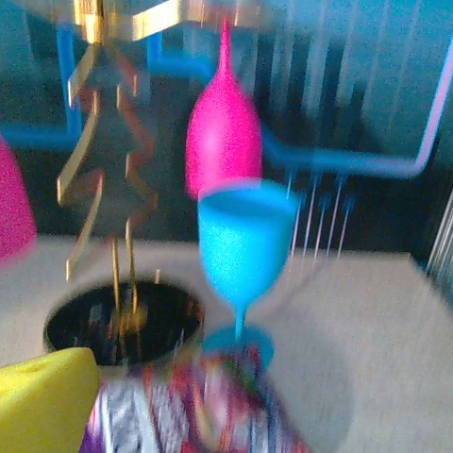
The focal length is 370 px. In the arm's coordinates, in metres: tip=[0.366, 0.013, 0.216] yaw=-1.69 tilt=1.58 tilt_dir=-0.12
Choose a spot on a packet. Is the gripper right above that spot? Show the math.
Packet: at (188, 415)
Where the gripper would land: below the image
Offset right in the image ~ -0.047 m
Offset up in the image ~ 0.115 m
Image right, in the arm's axes = (cos(yaw), sin(yaw)) = (cos(-1.69), sin(-1.69)) = (-0.119, -0.993)
Image up, in the arm's axes = (-sin(yaw), cos(yaw)) = (0.993, -0.119)
Move = offset right * image right + offset up * image up = -0.047 * (-0.119, -0.993) + 0.115 * (0.993, -0.119) = (0.120, 0.033) m
Goal = tip + move = (0.366, 0.013) + (0.120, 0.033) = (0.486, 0.046) m
Distance to move = sqrt(0.120**2 + 0.033**2) = 0.124 m
Lined up (within 0.02 m)? 0.124 >= 0.02, so no
